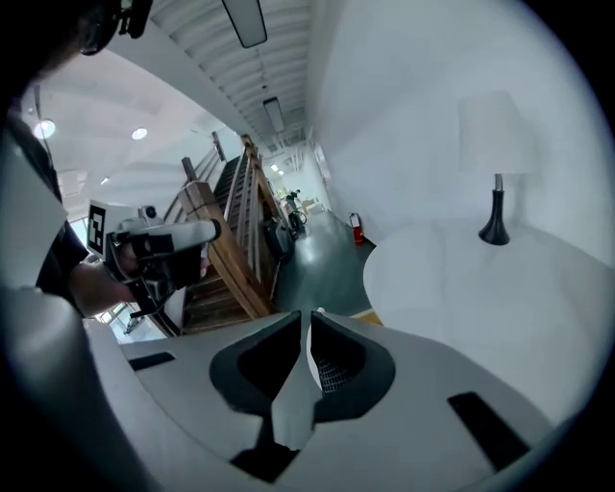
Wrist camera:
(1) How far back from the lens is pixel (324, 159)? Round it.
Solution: 255 centimeters.
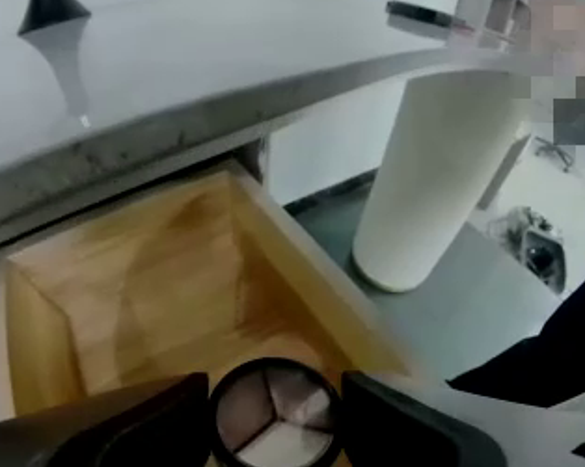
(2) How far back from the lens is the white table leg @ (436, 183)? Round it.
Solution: 60 centimeters.
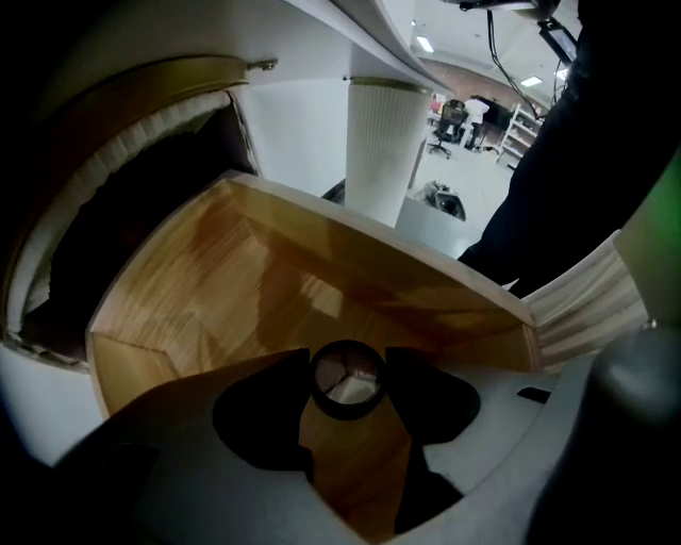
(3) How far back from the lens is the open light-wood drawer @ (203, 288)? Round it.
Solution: 15 centimeters.
